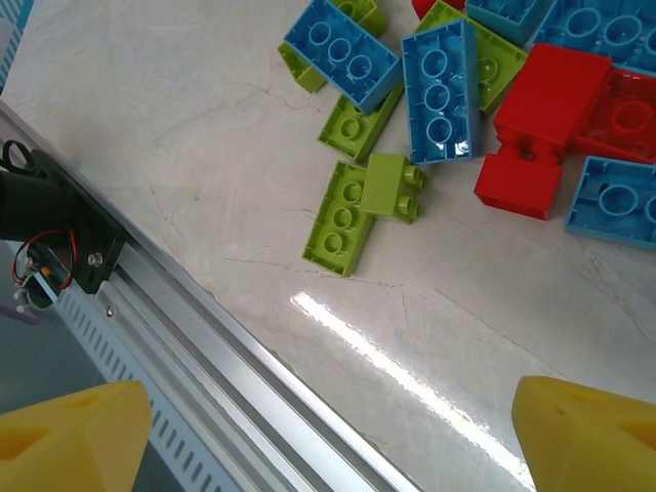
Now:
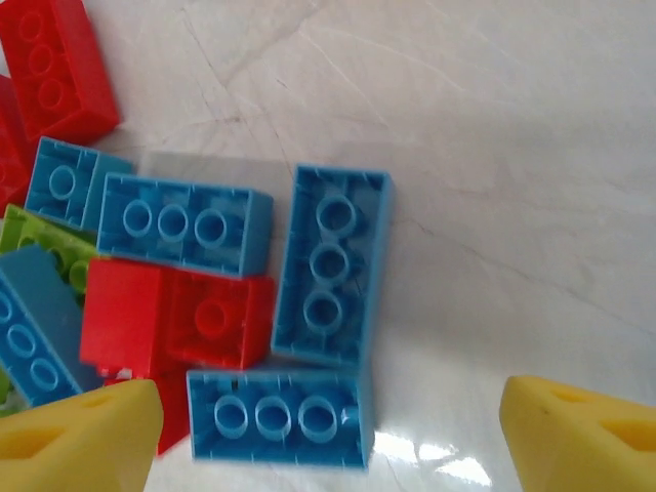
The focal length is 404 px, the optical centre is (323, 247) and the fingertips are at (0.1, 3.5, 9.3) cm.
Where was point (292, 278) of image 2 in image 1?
out of view
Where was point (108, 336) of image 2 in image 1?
[530, 110]
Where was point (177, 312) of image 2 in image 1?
[599, 105]
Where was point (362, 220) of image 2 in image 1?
out of view
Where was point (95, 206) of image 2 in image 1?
[539, 7]
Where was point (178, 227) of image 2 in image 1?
[628, 35]
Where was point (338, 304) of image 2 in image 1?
out of view
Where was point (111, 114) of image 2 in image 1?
out of view
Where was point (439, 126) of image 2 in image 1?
out of view
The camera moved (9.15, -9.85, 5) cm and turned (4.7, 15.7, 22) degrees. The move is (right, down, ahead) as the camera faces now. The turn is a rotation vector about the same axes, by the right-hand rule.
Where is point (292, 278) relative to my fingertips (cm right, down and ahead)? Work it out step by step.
In image 1: out of view, so can't triangulate
Depth ≈ 13.7 cm
Right of the camera = (x − centre x) × depth ÷ focal length = (292 − 323) × 13.7 ÷ 404 = -1.1 cm
Down from the camera = (y − centre y) × depth ÷ focal length = (278 − 247) × 13.7 ÷ 404 = 1.1 cm
Offset = (right, down, depth) − fingertips = (-1.1, 1.1, 13.7) − (0.1, 3.5, 9.3) = (-1.2, -2.4, 4.4) cm
Between the fingers? no
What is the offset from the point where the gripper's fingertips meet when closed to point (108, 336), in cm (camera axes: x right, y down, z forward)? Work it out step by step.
In image 1: (530, 110)
Lens distortion: small
Corrected for the turn = (530, 110) rotated by (-4.7, -15.7, -22) degrees = (352, 114)
Parallax in x = 352 − 108 = 244 px
Pixels from centre = 352 − 323 = 29 px
Depth = (focal length × move right − pixels from centre × move ahead) ÷ parallax = (404 × 9.15 − 29 × 5) ÷ 244 = (3696.6 − 145) ÷ 244 = 3551.6 ÷ 244 = 14.6 cm
Right of the camera ≈ -7.9 cm
Down from the camera ≈ 3.3 cm
Offset = (right, down, depth) − fingertips = (-7.9, 3.3, 14.6) − (0.1, 3.5, 9.3) = (-8.0, -0.2, 5.3) cm
Between the fingers? no
